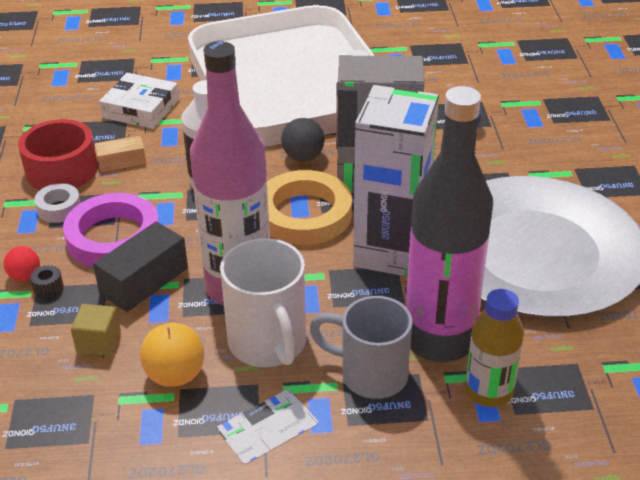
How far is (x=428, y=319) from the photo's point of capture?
1017mm

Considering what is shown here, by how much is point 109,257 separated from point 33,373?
5.89 inches

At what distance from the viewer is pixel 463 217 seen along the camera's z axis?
3.046 ft

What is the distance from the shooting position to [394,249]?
1.129 metres

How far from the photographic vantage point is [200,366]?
1015mm

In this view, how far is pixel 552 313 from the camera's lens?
1080 mm

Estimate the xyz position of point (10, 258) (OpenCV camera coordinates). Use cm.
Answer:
(-34.5, 2.1, 112.6)

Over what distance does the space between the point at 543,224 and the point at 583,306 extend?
0.153 m

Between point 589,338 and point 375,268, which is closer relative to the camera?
point 589,338

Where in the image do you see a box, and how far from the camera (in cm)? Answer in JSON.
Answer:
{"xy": [141, 266], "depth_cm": 109.7}

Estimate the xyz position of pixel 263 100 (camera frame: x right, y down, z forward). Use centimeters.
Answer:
(-8.0, -19.7, 142.6)

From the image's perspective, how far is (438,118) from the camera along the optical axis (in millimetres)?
1393

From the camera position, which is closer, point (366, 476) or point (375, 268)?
point (366, 476)

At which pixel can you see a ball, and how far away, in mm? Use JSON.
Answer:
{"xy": [302, 139], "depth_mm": 1280}

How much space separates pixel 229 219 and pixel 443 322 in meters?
0.241

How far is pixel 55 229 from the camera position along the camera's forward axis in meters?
1.220

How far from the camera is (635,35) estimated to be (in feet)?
5.122

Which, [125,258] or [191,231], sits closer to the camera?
[125,258]

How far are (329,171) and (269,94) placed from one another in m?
0.198
